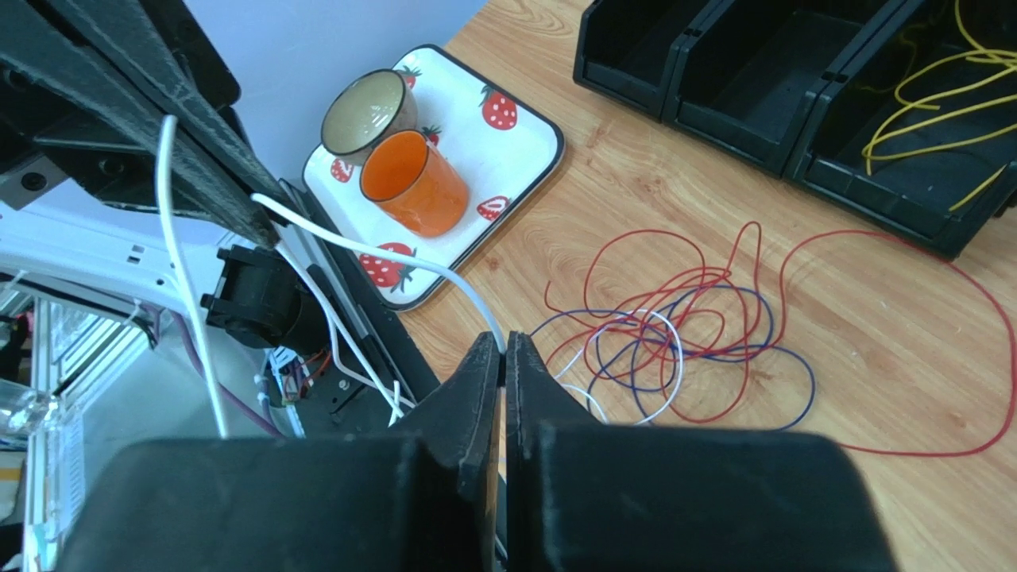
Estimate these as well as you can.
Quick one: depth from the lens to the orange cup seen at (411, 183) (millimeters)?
about 493 mm

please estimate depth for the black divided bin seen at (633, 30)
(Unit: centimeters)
about 53.3 cm

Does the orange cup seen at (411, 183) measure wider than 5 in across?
nope

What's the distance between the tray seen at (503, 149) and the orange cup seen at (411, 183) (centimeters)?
about 13.4 cm

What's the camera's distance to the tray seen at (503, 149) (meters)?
about 0.578 m

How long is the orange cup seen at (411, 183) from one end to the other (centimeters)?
about 11.6 cm

